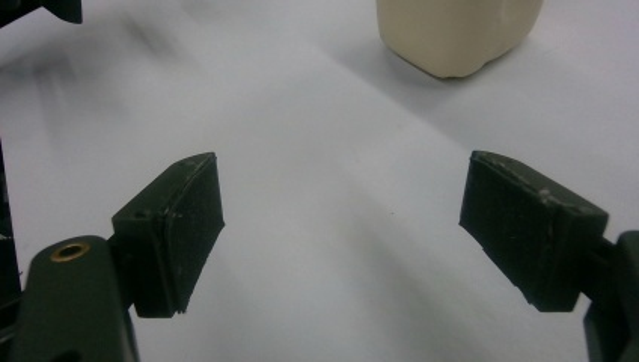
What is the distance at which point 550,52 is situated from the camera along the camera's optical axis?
0.21 m

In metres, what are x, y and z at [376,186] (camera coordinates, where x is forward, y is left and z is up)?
(0.179, -0.031, -0.003)

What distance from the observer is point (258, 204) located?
0.19 m

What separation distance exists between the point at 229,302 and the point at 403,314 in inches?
3.22

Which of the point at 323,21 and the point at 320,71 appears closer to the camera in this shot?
the point at 320,71

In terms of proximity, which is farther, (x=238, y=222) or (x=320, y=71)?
(x=320, y=71)

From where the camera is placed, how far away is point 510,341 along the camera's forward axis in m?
0.12

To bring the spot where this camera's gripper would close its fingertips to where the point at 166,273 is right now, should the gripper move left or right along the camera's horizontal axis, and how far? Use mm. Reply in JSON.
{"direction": "left", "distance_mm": 42}

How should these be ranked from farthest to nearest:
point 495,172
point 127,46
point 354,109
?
point 127,46 > point 354,109 > point 495,172

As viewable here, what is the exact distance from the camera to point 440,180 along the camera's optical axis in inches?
6.76

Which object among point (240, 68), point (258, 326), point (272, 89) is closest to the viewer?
point (258, 326)

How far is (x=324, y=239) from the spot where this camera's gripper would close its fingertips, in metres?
0.06

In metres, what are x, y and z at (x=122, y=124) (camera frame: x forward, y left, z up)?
(0.259, 0.156, 0.045)

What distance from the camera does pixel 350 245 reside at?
16.2 centimetres

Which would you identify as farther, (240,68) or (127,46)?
(127,46)

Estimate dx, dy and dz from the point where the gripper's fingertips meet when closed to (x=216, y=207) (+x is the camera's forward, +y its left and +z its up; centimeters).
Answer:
(-1.5, 3.9, -0.1)

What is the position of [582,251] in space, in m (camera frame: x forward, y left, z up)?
(0.070, -0.057, -0.015)

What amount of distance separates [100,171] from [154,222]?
0.21 meters

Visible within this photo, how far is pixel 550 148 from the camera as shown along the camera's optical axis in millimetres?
167

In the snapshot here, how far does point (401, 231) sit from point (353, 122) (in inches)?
3.15

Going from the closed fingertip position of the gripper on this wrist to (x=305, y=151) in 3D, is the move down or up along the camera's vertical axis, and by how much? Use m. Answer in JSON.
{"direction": "up", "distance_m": 0.025}

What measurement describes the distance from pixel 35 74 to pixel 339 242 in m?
0.37

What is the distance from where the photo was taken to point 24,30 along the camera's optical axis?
40.1 cm

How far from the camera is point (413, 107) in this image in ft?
0.67

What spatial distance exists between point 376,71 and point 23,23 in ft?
1.53

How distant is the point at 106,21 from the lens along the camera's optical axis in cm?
36.9

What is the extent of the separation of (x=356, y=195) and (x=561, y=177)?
0.10 m
